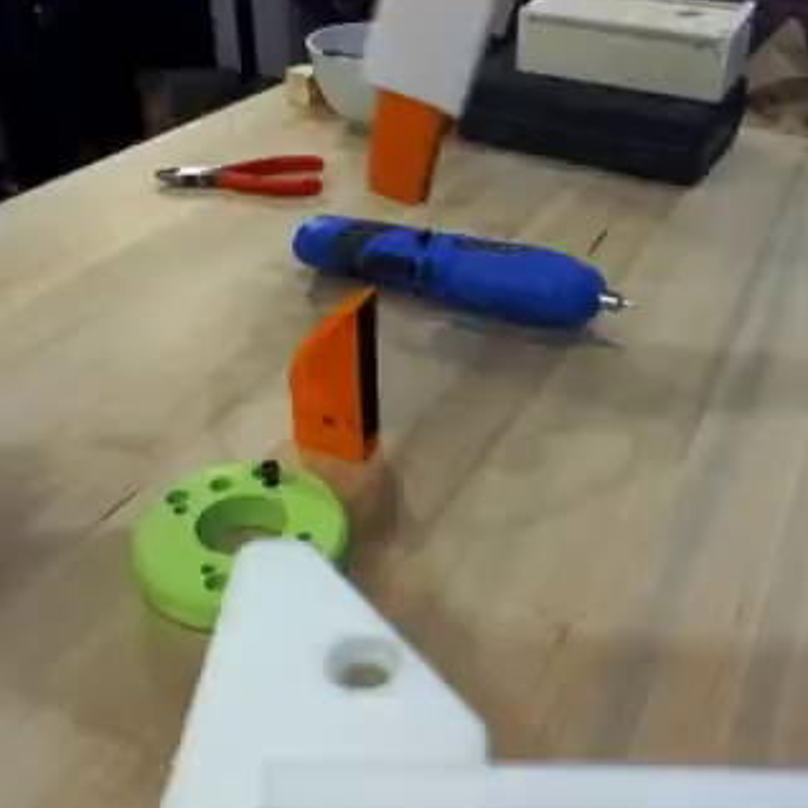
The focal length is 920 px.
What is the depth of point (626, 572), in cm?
40.5
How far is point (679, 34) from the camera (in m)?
0.76
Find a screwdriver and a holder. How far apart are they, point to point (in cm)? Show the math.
Screwdriver: pixel (445, 273), depth: about 56.6 cm
Holder: pixel (181, 567), depth: about 36.6 cm
Gap across the image: about 18.1 cm
Depth gap = 56.6 - 36.6 = 20.0 cm
Straight-line distance = sqrt(gap across the image^2 + depth gap^2) = sqrt(18.1^2 + 20.0^2) = 27.0 cm
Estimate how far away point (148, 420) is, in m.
0.48
